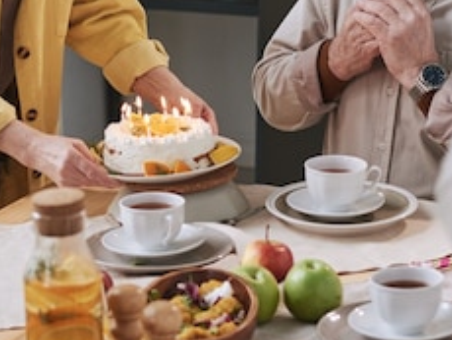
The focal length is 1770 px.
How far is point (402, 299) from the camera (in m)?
2.17
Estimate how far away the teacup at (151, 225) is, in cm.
248.4
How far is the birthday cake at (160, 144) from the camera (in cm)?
264.3
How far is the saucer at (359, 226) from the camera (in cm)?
265.6
